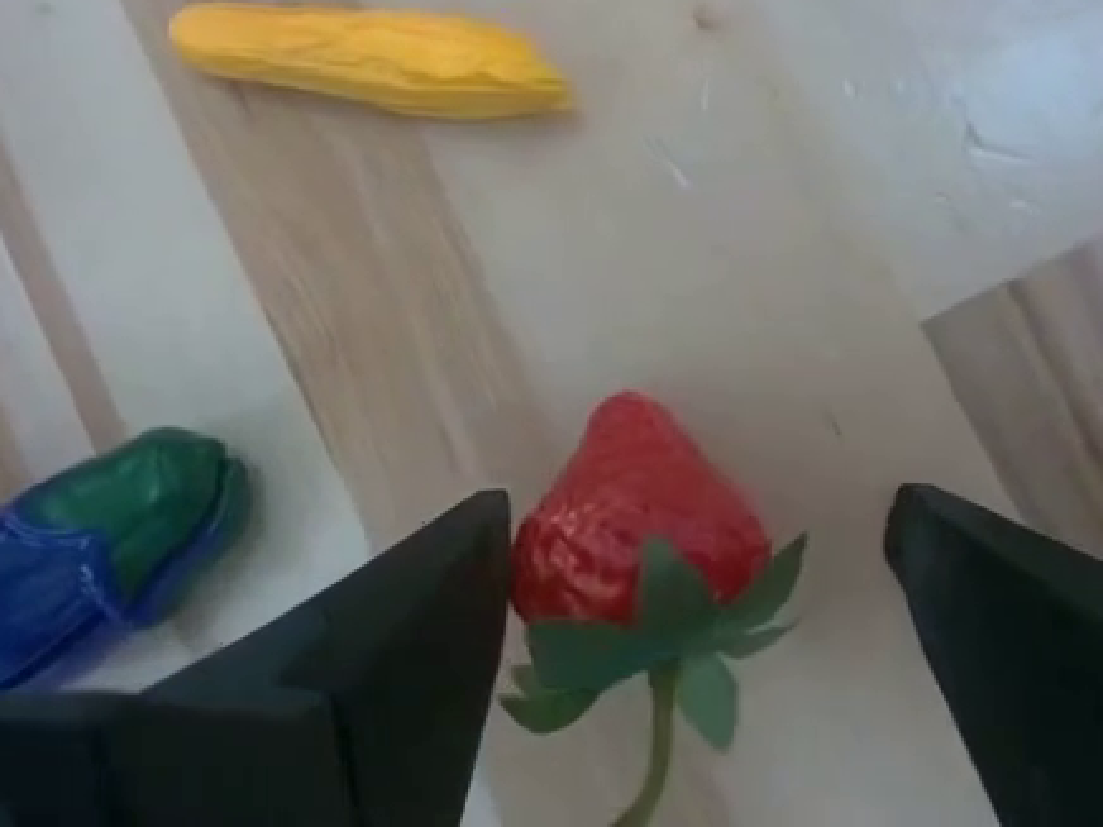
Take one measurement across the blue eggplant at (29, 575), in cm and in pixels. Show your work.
Physical span ≈ 2.4 cm
Edge pixels: (5, 507), (59, 657)
Apparent span = √((59 - 5)² + (657 - 507)²) = 159 px
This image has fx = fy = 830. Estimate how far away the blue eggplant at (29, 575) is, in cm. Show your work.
Distance = focal length × physical span / apparent span = 830 × 2.4 / 159 = 12.5 cm
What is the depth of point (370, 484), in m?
0.13
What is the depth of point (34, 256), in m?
0.15
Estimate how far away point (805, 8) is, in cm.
11.1
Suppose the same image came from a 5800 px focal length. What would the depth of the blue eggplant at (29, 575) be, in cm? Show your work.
Distance = focal length × physical span / apparent span = 5800 × 2.4 / 159 = 87.5 cm
